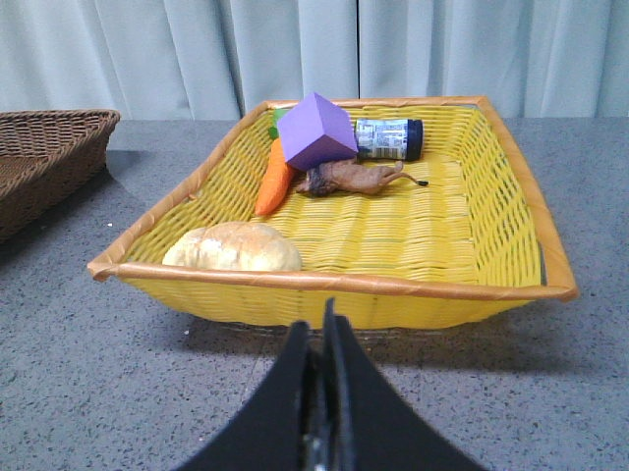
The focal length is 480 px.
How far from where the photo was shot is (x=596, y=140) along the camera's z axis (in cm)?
61.4

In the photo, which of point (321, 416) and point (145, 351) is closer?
point (321, 416)

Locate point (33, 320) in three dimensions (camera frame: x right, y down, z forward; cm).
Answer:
(-22.0, 7.7, 38.8)

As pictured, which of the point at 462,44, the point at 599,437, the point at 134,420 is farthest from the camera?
the point at 462,44

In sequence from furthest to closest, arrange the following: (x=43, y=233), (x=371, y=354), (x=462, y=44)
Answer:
(x=462, y=44), (x=43, y=233), (x=371, y=354)

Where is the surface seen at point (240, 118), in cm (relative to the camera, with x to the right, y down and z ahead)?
(-11.7, -17.5, 79.8)

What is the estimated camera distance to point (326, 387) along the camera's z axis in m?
0.098

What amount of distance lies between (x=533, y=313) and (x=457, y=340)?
2.50 inches

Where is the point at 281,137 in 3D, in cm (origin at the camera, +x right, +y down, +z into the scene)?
(-3.3, -9.4, 52.8)

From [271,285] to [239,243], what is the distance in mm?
66

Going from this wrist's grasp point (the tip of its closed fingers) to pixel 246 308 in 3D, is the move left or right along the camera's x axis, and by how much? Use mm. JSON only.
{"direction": "left", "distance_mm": 45}

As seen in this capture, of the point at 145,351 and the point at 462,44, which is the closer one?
the point at 145,351

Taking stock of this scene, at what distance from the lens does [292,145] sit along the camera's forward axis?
0.513m

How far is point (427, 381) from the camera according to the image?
30.8cm

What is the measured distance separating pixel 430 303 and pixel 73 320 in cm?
27.9

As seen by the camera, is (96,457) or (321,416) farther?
(96,457)

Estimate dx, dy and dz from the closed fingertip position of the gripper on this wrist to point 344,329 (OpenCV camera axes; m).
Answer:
(0.004, -0.009, -0.011)

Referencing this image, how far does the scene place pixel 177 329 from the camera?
36.7 centimetres

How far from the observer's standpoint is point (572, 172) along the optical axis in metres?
0.543

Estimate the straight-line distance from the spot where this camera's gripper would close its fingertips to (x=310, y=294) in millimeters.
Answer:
171

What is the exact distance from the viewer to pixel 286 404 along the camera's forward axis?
77mm

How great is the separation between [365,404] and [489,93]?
2.318 feet

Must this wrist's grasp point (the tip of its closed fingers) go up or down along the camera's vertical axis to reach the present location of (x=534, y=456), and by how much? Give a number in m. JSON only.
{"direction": "down", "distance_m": 0.093}

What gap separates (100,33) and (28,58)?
0.532 ft

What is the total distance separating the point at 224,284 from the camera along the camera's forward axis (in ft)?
0.944

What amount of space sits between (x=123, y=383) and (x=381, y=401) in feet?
0.967

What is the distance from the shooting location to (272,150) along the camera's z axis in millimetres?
546
